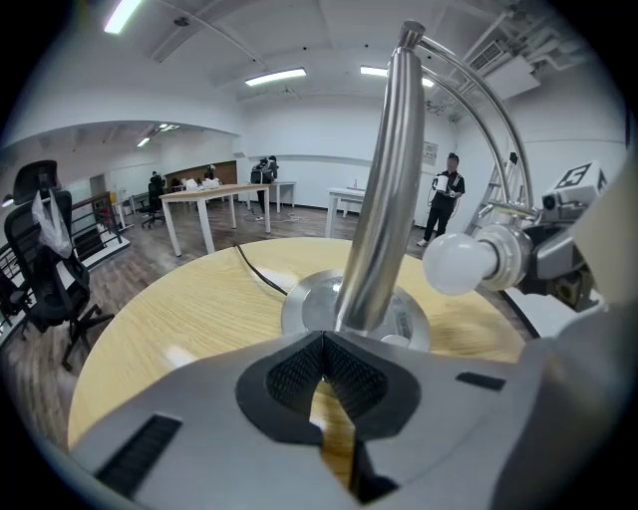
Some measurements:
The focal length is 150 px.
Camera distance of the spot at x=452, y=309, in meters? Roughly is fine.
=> About 0.2m from the camera.
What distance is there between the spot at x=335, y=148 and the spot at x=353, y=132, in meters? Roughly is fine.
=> That's roughly 0.6m.
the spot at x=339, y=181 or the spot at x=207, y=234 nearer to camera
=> The closer one is the spot at x=207, y=234.
